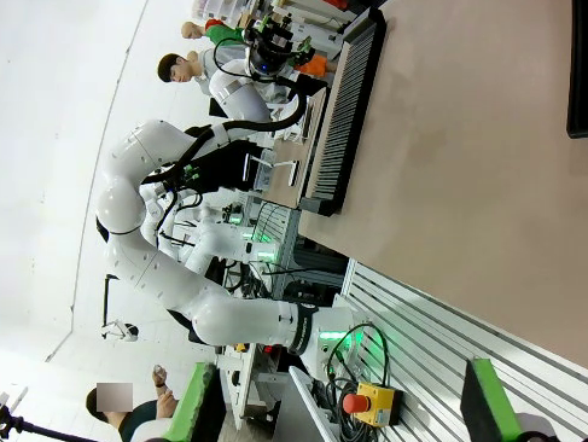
Compare the depth of the spot at pixel column 347, row 300 and the spot at pixel column 277, row 230. Which is farther?
Answer:
spot at pixel column 277, row 230
Please compare the spot at pixel column 415, row 326 and the spot at pixel column 151, row 44 and say which is nearer to the camera.
Answer:
spot at pixel column 415, row 326
Which is at less depth: the spot at pixel column 354, row 98 or the spot at pixel column 133, row 374?
Answer:
spot at pixel column 354, row 98
How far from the camera would you say the spot at pixel column 70, row 104 is? Give it in feet. No need to be exact. Just the number.
Answer:
16
